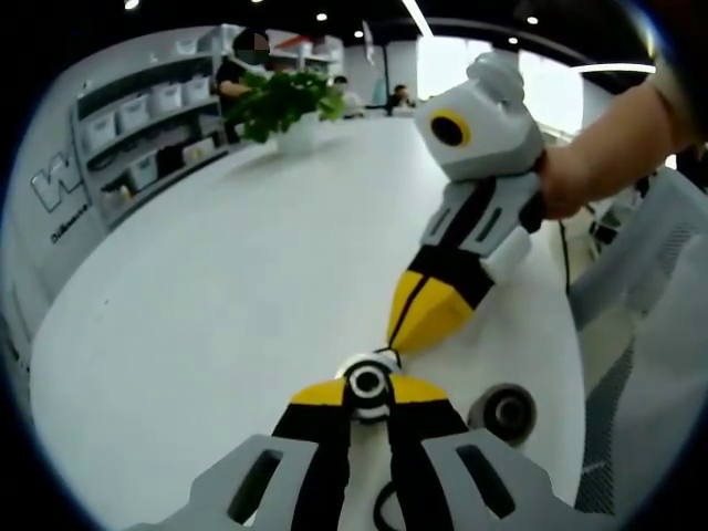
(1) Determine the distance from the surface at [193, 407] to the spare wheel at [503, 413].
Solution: 207mm
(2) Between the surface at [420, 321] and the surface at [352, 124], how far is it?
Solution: 1371mm
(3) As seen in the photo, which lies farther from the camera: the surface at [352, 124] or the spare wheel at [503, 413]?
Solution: the surface at [352, 124]
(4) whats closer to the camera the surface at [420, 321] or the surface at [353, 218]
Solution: the surface at [420, 321]
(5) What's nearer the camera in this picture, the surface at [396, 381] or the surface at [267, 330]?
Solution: the surface at [396, 381]
